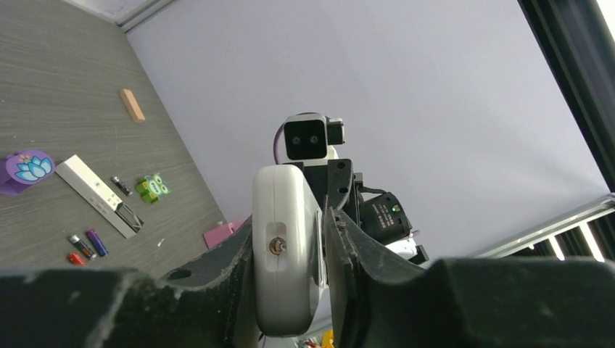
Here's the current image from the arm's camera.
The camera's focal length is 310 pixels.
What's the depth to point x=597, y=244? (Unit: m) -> approx. 3.177 meters
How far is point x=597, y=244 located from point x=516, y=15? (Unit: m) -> approx. 3.612 meters
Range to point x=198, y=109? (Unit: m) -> approx. 0.885 meters
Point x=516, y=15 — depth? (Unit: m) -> approx. 0.773 meters
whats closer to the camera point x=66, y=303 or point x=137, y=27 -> point x=66, y=303
